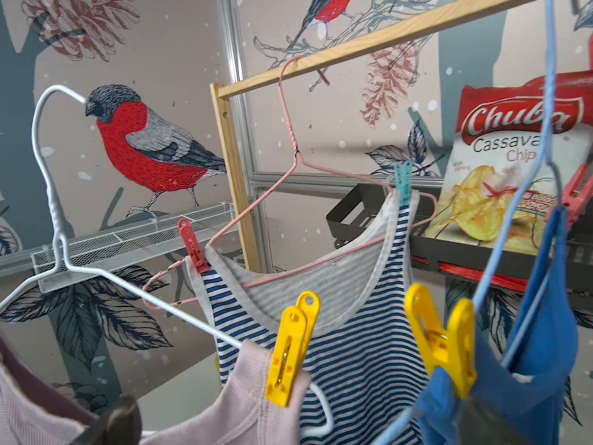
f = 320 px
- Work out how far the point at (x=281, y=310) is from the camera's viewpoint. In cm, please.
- 40.7 centimetres
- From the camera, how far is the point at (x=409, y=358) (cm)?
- 46.5 centimetres
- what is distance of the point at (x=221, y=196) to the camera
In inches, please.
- 36.1 inches
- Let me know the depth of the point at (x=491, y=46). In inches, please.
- 19.2 inches
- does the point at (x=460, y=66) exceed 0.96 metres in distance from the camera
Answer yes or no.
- no
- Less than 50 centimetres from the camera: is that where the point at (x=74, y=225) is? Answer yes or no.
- no
